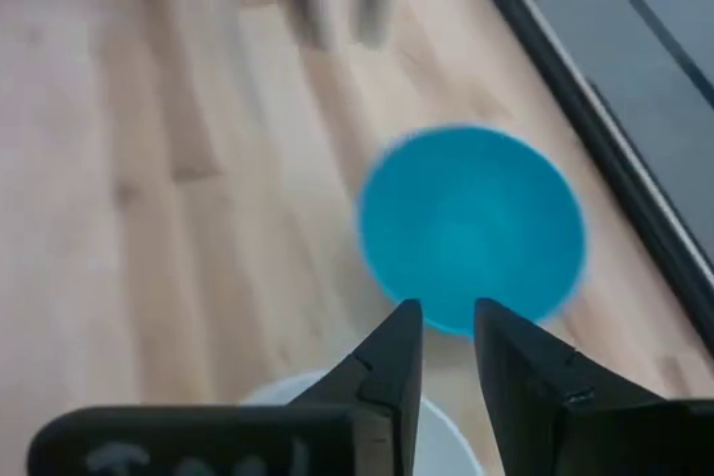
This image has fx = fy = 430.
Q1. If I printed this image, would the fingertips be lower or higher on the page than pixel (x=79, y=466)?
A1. higher

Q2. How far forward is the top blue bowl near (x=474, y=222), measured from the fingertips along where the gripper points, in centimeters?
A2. 22.1 centimeters

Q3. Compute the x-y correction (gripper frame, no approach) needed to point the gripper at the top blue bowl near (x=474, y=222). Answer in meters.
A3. 0.042 meters right; 0.049 meters down

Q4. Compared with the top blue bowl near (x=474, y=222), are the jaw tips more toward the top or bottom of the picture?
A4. bottom

